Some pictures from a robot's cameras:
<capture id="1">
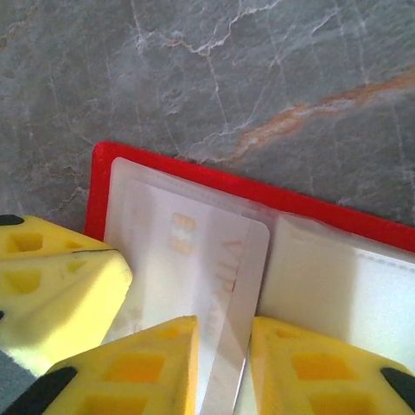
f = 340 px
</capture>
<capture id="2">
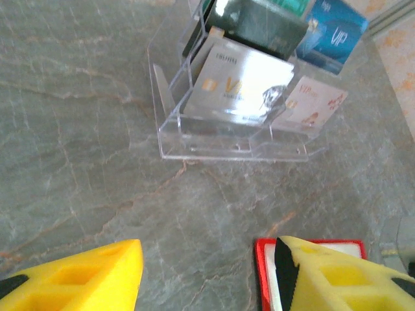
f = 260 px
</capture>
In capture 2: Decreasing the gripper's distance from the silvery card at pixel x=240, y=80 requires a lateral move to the right.
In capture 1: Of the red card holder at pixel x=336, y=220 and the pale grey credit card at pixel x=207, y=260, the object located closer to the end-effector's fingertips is the pale grey credit card.
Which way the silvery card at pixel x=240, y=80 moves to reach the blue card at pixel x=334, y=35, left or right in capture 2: right.
